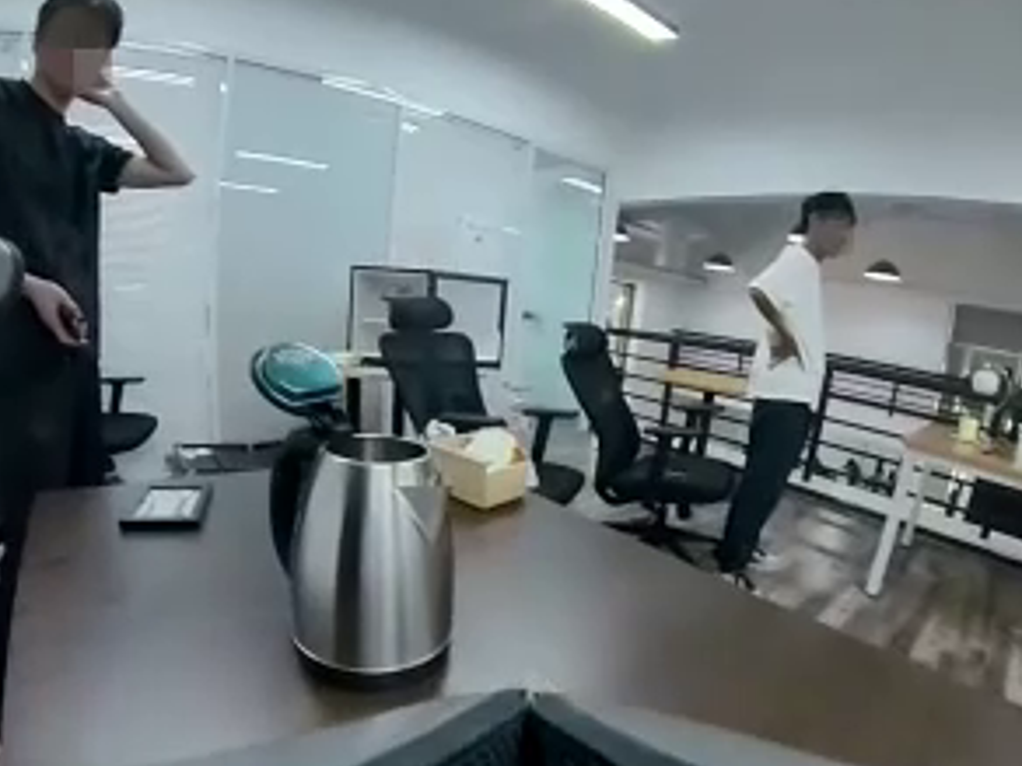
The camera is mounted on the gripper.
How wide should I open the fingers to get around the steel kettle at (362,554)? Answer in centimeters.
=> 14.2 cm
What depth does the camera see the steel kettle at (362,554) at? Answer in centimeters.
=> 42.0 cm
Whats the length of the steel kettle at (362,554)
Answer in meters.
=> 0.222 m
